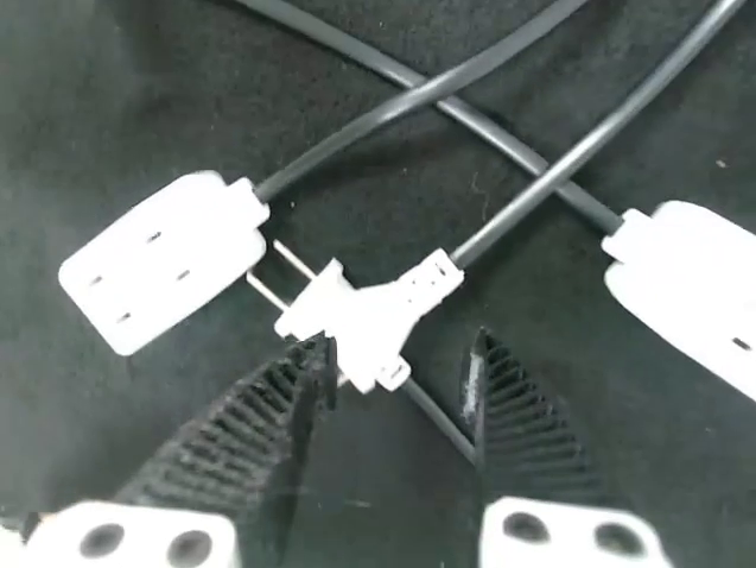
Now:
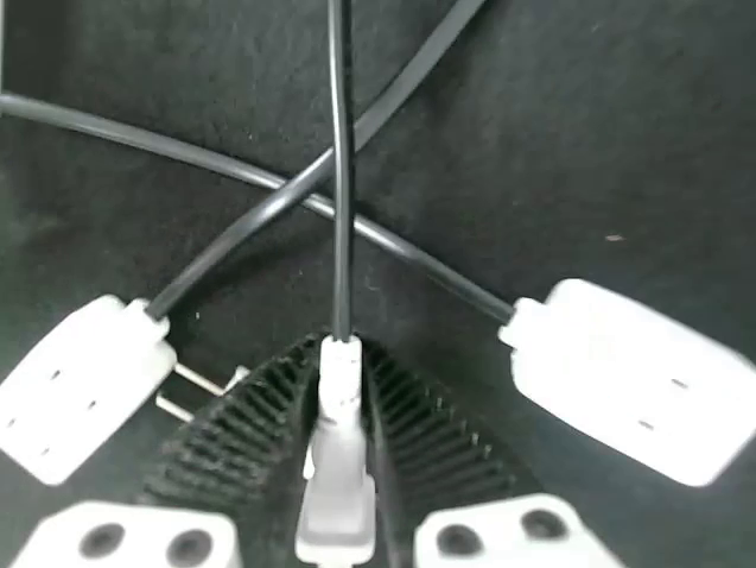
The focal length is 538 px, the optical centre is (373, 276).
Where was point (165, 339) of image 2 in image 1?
[262, 226]
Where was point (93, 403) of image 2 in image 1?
[185, 273]
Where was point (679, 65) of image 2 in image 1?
out of view
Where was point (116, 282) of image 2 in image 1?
[218, 160]
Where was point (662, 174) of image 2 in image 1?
out of view
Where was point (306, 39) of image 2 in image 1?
out of view
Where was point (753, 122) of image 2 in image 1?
out of view
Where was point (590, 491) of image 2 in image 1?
[653, 420]
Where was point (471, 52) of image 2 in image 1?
out of view
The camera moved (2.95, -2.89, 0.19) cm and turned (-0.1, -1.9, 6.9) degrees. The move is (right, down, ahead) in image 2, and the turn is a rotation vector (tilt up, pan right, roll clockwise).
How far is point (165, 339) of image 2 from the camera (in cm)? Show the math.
In image 1: (262, 226)
Lens distortion: small
Without the rotation = (262, 226) rotated by (0.1, 1.9, -6.9) degrees = (275, 238)
Parallax in x = 275 − 165 = 110 px
Pixels from centre = 275 − 373 = -98 px
Depth = (focal length × move right − pixels from centre × move ahead) / parallax = (538 × 2.95 − (-98) × 0.19) / 110 = (1587.1 − (-18.62)) / 110 = 1605.72 / 110 = 14.6 cm
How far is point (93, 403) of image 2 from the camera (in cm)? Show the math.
In image 1: (185, 273)
Lens distortion: small
Without the rotation = (185, 273) rotated by (0.1, 1.9, -6.9) degrees = (206, 293)
Parallax in x = 206 − 93 = 113 px
Pixels from centre = 206 − 373 = -167 px
Depth = (focal length × move right − pixels from centre × move ahead) / parallax = (538 × 2.95 − (-167) × 0.19) / 113 = (1587.1 − (-31.73)) / 113 = 1618.83 / 113 = 14.3 cm
